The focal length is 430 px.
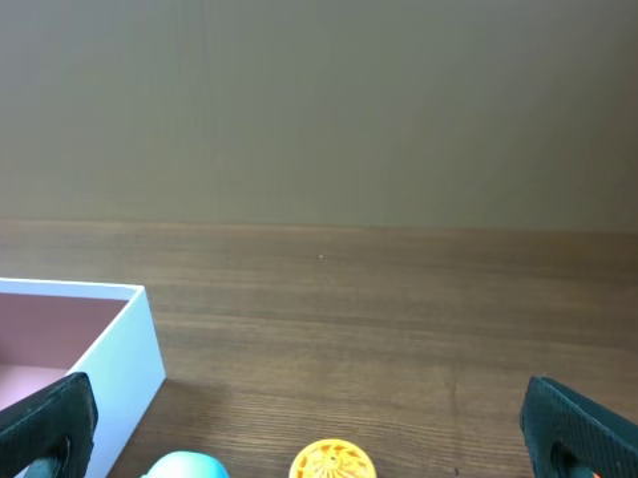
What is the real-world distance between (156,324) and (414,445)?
270 millimetres

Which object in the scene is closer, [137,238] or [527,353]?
[527,353]

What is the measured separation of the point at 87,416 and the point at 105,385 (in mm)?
212

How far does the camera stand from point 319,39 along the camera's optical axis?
0.528 metres

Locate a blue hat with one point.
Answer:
(188, 466)

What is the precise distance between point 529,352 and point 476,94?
319 mm

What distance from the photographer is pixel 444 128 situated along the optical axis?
560 millimetres

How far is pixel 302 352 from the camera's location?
1.281 feet

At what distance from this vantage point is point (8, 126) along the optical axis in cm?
62.3

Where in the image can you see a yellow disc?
[335, 461]

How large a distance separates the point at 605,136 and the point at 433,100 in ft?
0.722

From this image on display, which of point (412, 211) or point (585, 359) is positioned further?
point (412, 211)

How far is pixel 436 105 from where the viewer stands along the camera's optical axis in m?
0.549

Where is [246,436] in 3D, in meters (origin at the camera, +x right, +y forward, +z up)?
(-0.052, 0.309, -0.142)

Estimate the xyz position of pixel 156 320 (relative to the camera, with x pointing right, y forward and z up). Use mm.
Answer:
(-167, 438, -84)

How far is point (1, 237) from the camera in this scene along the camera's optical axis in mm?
629

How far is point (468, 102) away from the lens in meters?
0.543

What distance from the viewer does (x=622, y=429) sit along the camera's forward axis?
6.9cm

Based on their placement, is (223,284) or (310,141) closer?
(223,284)
